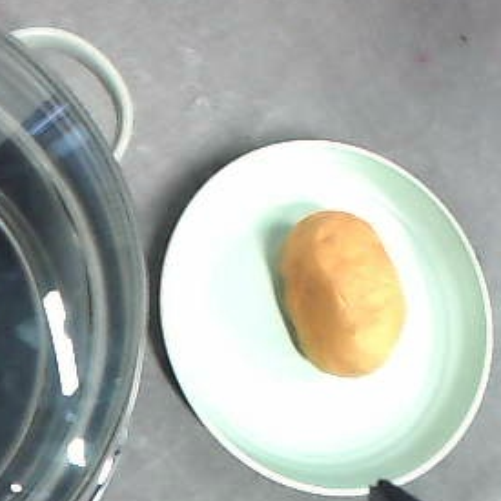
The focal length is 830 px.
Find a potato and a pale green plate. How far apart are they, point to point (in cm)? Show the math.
Potato: at (343, 286), depth ≈ 44.0 cm
Pale green plate: at (317, 432), depth ≈ 47.2 cm
Offset across the image ≈ 8.3 cm
Depth offset = 47.2 - 44.0 = 3.2 cm
Total distance = sqrt(offset across the image^2 + depth offset^2) = sqrt(8.3^2 + 3.2^2) = 8.9 cm
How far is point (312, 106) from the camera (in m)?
0.520
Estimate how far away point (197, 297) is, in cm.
47.1
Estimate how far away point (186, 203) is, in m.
0.486
